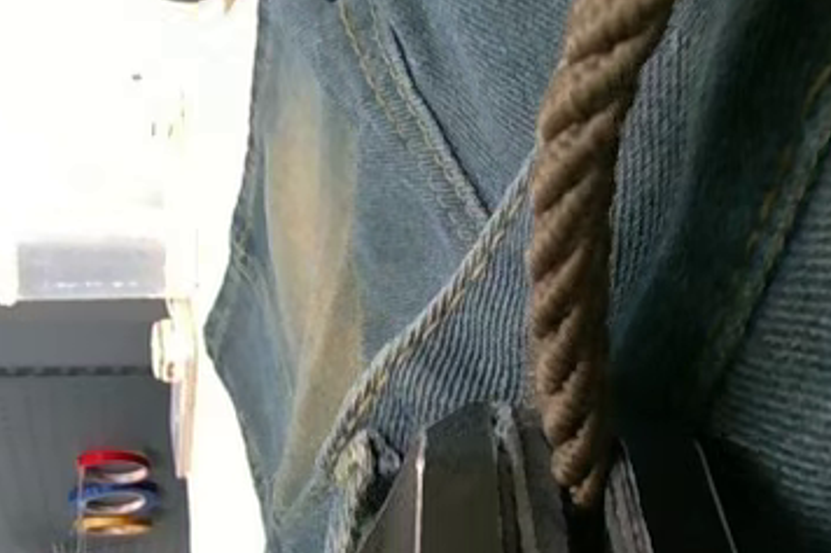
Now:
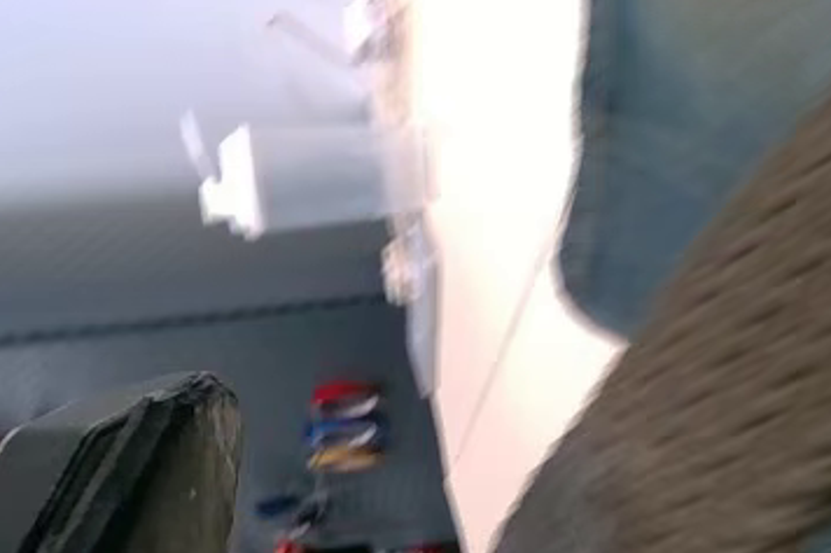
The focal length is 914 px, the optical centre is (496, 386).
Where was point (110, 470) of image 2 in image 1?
on the gripper
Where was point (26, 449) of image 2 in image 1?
on the gripper
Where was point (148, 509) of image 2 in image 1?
on the gripper
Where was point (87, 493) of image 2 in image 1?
on the gripper
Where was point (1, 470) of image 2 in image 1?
on the gripper
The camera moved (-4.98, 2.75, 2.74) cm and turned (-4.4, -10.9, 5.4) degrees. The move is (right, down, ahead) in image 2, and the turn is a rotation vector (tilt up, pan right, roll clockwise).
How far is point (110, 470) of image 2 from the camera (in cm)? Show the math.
Match in image 1: it moves with the camera, so can't triangulate
Depth ~ 6.8 cm
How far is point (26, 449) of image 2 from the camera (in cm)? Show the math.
Match in image 1: it moves with the camera, so can't triangulate
Depth ~ 7.0 cm
